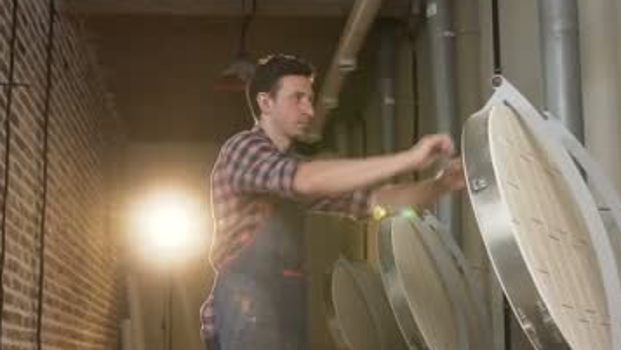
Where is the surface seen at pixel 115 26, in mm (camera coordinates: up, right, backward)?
(1055, -1392, -6814)

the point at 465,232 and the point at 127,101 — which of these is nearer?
the point at 465,232

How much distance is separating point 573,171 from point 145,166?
811cm

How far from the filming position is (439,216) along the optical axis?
4.15m

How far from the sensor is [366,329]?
426 centimetres

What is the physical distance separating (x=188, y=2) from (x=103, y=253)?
316cm

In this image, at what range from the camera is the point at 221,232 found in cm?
224

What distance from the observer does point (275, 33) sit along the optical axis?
6986mm

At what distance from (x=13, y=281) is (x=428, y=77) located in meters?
2.43

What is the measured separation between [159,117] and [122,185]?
33.5 inches

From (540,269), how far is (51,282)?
14.4 feet

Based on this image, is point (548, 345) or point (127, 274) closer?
point (548, 345)

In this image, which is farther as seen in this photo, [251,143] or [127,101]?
[127,101]

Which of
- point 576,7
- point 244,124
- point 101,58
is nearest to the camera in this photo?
point 576,7

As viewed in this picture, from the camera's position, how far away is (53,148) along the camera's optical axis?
553 centimetres

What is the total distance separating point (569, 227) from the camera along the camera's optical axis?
5.92 ft

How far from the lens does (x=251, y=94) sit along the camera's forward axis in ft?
8.13

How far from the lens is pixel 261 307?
213cm

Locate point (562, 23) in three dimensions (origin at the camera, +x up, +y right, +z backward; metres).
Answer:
(0.45, 0.75, -2.89)

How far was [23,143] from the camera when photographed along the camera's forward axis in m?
4.64

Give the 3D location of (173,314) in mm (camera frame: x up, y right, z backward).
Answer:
(-1375, -1358, -9306)

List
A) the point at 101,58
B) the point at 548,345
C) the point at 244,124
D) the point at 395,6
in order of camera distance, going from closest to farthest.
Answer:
1. the point at 548,345
2. the point at 395,6
3. the point at 101,58
4. the point at 244,124

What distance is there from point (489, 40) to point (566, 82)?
1.28 metres
